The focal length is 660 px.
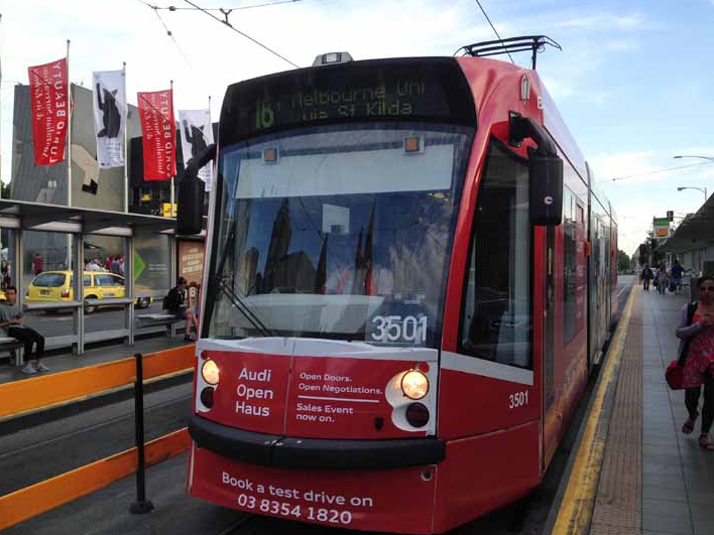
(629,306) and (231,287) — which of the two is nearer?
(231,287)

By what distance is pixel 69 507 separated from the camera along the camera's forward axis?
5.12 meters

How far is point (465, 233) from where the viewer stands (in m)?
3.88

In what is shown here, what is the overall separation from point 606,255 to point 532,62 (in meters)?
5.06

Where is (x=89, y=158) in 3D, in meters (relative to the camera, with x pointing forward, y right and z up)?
(37.90, -15.42, 6.28)

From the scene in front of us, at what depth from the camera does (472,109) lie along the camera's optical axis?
4022 millimetres

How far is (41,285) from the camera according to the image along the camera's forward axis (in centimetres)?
1856

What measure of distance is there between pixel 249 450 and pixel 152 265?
12.6m

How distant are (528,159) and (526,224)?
44 centimetres

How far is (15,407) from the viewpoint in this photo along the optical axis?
3.92 meters

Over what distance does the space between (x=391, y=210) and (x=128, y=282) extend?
38.5ft

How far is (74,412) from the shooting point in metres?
8.23

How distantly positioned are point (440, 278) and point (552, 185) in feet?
2.89

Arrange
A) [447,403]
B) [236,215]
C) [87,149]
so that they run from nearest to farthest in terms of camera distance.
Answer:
[447,403] < [236,215] < [87,149]

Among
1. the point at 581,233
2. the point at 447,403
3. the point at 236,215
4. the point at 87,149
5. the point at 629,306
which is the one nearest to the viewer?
the point at 447,403

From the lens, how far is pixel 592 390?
32.0 feet

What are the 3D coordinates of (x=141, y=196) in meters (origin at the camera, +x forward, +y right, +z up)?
(47.35, -15.49, 5.08)

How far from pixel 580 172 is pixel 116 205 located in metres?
38.0

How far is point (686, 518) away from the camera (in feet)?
15.1

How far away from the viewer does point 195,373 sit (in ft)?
14.2

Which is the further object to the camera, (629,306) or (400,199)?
(629,306)

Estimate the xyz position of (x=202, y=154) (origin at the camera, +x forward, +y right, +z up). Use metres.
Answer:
(4.88, -1.15, 0.84)
